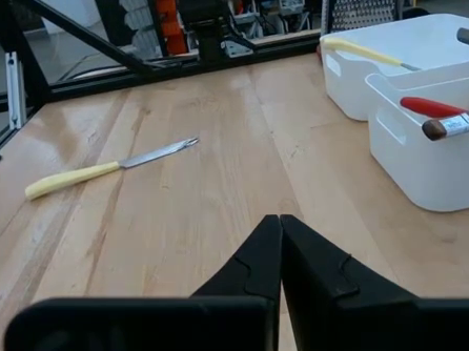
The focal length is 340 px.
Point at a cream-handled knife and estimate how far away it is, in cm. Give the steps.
Location: (61, 180)
Edge pixels: (26, 192), (197, 138)
Span in the image = √((197 − 26)² + (192 − 138)²) = 179 px
Real span ≈ 21.6 cm
Distance from the camera = focal length × real span ÷ span in the image = 340 × 21.6 ÷ 179 = 41.0 cm
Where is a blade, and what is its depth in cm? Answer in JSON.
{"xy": [171, 148], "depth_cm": 45.0}
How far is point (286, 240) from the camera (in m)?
0.085
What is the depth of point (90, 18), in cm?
419.7
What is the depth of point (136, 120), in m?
0.551
